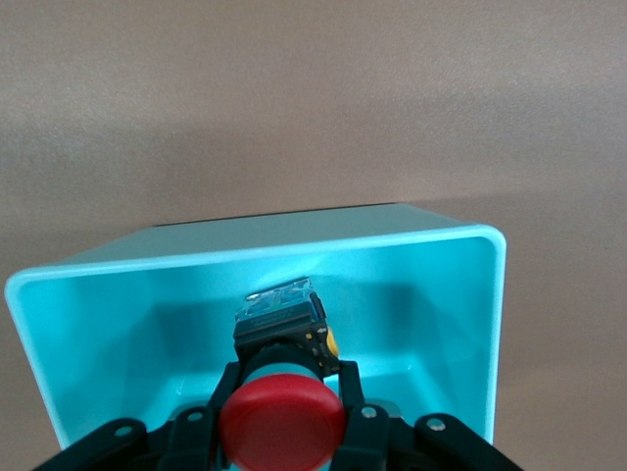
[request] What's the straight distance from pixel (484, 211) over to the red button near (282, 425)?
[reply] roughly 0.133 m
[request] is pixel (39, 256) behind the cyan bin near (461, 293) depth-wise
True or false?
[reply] true
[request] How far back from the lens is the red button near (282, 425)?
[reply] roughly 0.111 m
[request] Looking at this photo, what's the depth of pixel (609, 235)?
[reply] roughly 0.188 m
